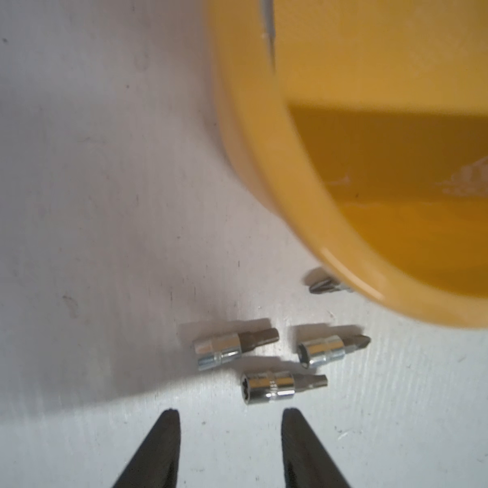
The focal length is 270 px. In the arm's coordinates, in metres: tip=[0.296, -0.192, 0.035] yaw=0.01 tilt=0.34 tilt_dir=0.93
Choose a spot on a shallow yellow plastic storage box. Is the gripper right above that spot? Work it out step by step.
Shallow yellow plastic storage box: at (404, 136)
Going straight down, the gripper lands at: (199, 378)
Error right in the picture ≈ 0.081 m
Error up in the picture ≈ 0.089 m
Picture right, in the arm's axes = (cos(yaw), sin(yaw)) = (cos(0.01), sin(0.01)) = (1.000, 0.010)
Picture up, in the arm's axes = (-sin(yaw), cos(yaw)) = (-0.010, 1.000)
Move = error right * picture right + error up * picture up = 0.081 * (1.000, 0.010) + 0.089 * (-0.010, 1.000) = (0.080, 0.090) m
Goal = tip + move = (0.296, -0.192) + (0.080, 0.090) = (0.376, -0.102) m
Distance to move = sqrt(0.080^2 + 0.090^2) = 0.120 m
Lined up (within 0.02 m)? 0.120 >= 0.02, so no
